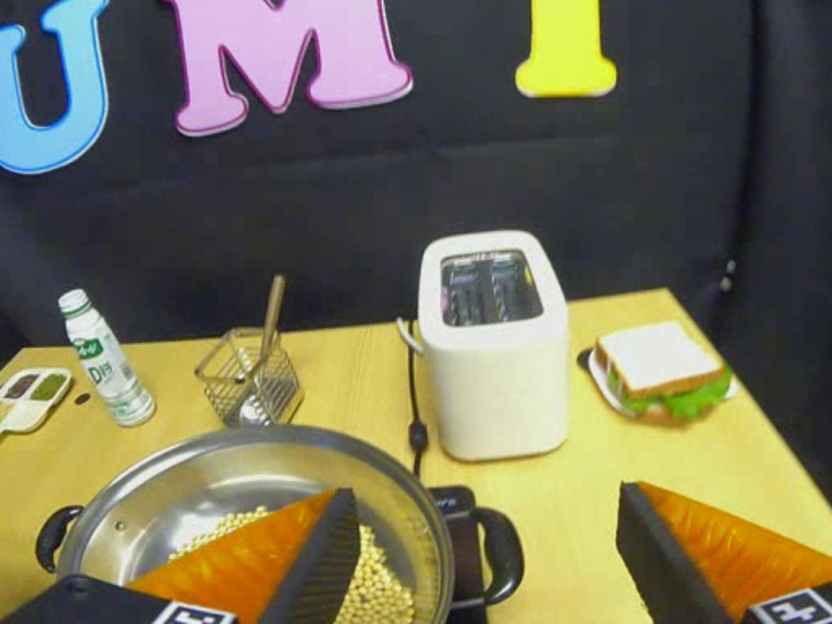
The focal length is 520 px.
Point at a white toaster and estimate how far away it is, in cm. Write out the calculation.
Location: (493, 345)
Edge pixels: (416, 349), (570, 342)
Size in pixels = √((570 - 416)² + (349 - 342)²) = 154 px
True size ≈ 12.5 cm
Depth = focal length · true size / size in pixels = 520 · 12.5 / 154 = 42.2 cm
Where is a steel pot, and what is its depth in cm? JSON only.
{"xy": [202, 483], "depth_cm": 34.0}
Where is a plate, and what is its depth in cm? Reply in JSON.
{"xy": [606, 392], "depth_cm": 52.4}
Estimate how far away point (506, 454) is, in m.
0.46
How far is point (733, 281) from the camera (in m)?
0.99
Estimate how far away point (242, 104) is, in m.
0.71
